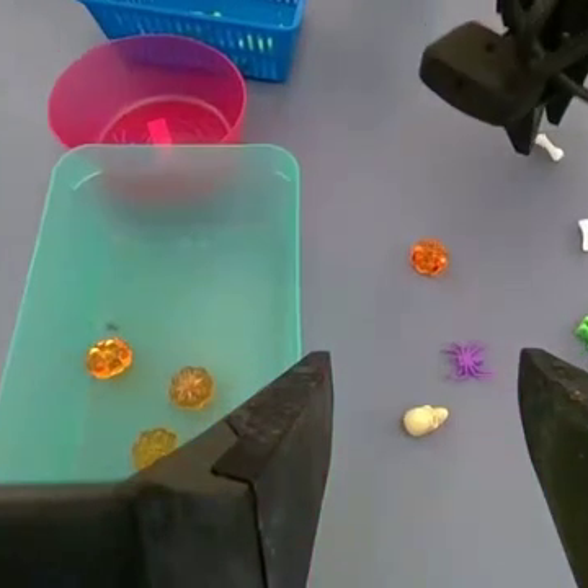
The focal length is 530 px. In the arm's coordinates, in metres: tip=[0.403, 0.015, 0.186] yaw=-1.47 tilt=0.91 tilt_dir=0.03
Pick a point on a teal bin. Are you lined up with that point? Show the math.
Teal bin: pixel (49, 410)
Spot straight below the gripper: (362, 520)
Offset right in the image ≈ -0.155 m
Offset up in the image ≈ 0.042 m
Image right, in the arm's axes = (cos(yaw), sin(yaw)) = (cos(-1.47), sin(-1.47)) = (0.101, -0.995)
Image up, in the arm's axes = (-sin(yaw), cos(yaw)) = (0.995, 0.101)
Move = offset right × image right + offset up × image up = -0.155 × (0.101, -0.995) + 0.042 × (0.995, 0.101) = (0.026, 0.158) m
Target = tip + move = (0.403, 0.015) + (0.026, 0.158) = (0.429, 0.173) m
Distance to move = √(0.026² + 0.158²) = 0.160 m
Lined up (within 0.02 m)? 0.160 ≥ 0.02, so no
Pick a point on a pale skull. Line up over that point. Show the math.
Pale skull: pixel (422, 423)
Spot straight below the gripper: (362, 520)
Offset right in the image ≈ 0.031 m
Offset up in the image ≈ 0.046 m
Image right, in the arm's axes = (cos(yaw), sin(yaw)) = (cos(-1.47), sin(-1.47)) = (0.101, -0.995)
Image up, in the arm's axes = (-sin(yaw), cos(yaw)) = (0.995, 0.101)
Move = offset right × image right + offset up × image up = 0.031 × (0.101, -0.995) + 0.046 × (0.995, 0.101) = (0.049, -0.026) m
Target = tip + move = (0.403, 0.015) + (0.049, -0.026) = (0.452, -0.011) m
Distance to move = √(0.049² + (-0.026)²) = 0.055 m
Lined up before moving (within 0.02 m)? 0.055 ≥ 0.02, so no
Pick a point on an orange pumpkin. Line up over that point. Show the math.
Orange pumpkin: pixel (427, 258)
Spot straight below the gripper: (362, 520)
Offset right in the image ≈ 0.039 m
Offset up in the image ≈ 0.154 m
Image right, in the arm's axes = (cos(yaw), sin(yaw)) = (cos(-1.47), sin(-1.47)) = (0.101, -0.995)
Image up, in the arm's axes = (-sin(yaw), cos(yaw)) = (0.995, 0.101)
Move = offset right × image right + offset up × image up = 0.039 × (0.101, -0.995) + 0.154 × (0.995, 0.101) = (0.157, -0.023) m
Target = tip + move = (0.403, 0.015) + (0.157, -0.023) = (0.560, -0.008) m
Distance to move = √(0.157² + (-0.023)²) = 0.159 m
Lined up before moving (within 0.02 m)? 0.159 ≥ 0.02, so no
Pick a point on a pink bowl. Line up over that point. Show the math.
Pink bowl: pixel (147, 95)
Spot straight below the gripper: (362, 520)
Offset right in the image ≈ -0.160 m
Offset up in the image ≈ 0.277 m
Image right, in the arm's axes = (cos(yaw), sin(yaw)) = (cos(-1.47), sin(-1.47)) = (0.101, -0.995)
Image up, in the arm's axes = (-sin(yaw), cos(yaw)) = (0.995, 0.101)
Move = offset right × image right + offset up × image up = -0.160 × (0.101, -0.995) + 0.277 × (0.995, 0.101) = (0.259, 0.187) m
Target = tip + move = (0.403, 0.015) + (0.259, 0.187) = (0.662, 0.202) m
Distance to move = √(0.259² + 0.187²) = 0.319 m
Lined up before moving (within 0.02 m)? 0.319 ≥ 0.02, so no
